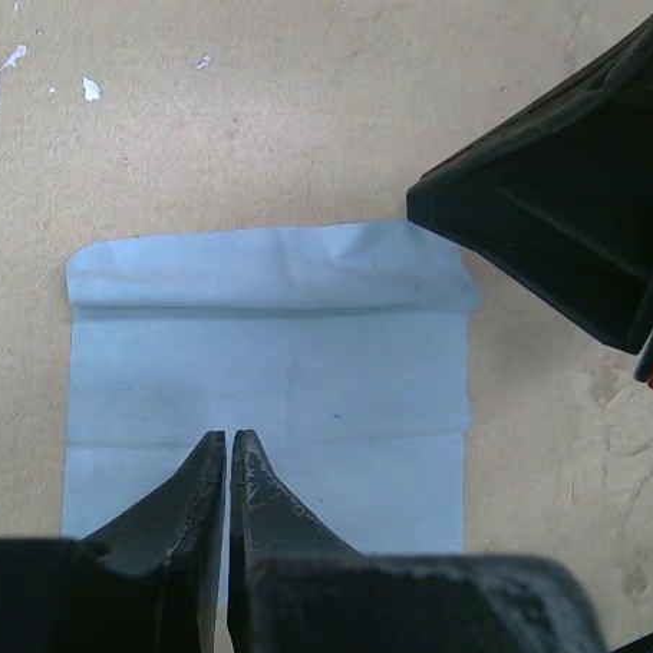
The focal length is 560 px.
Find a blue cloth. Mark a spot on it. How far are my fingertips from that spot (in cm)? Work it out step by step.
Where the fingertips would meet: pixel (230, 443), depth ≈ 14.8 cm
Blue cloth: pixel (283, 359), depth ≈ 18.2 cm
Forward = object depth − fingertip depth = 18.2 − 14.8 = 3.4 cm
Right of the fingertips ≈ 1.5 cm
Down from the fingertips ≈ -2.2 cm
Total distance = √(forward² + right² + down²) = √(3.4² + 1.5² + (-2.2)²) = 4.3 cm
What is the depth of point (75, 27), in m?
0.165
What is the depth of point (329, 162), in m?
0.189
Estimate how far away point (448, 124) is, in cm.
20.4
